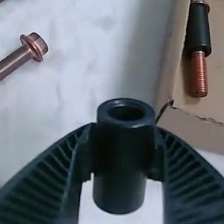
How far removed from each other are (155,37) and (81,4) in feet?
0.207

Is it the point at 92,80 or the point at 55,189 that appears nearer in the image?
the point at 55,189

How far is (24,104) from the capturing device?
230 mm

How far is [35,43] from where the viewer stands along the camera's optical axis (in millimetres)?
232

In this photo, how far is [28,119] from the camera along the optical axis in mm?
226

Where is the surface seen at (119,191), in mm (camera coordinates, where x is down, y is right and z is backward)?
(29, 3, -134)

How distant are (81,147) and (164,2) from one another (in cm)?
19.6

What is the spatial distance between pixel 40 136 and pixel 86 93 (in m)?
0.040

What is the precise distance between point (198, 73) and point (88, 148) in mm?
136

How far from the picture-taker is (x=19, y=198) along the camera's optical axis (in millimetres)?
98

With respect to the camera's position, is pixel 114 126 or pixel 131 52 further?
pixel 131 52

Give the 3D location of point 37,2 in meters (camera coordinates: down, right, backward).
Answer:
(-0.083, -0.056, -0.270)

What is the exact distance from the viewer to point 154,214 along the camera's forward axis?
0.683 feet

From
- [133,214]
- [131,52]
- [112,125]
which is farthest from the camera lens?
[131,52]

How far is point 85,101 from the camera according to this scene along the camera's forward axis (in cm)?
23.4

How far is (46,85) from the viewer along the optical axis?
237 mm

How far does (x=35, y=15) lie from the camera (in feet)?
0.865
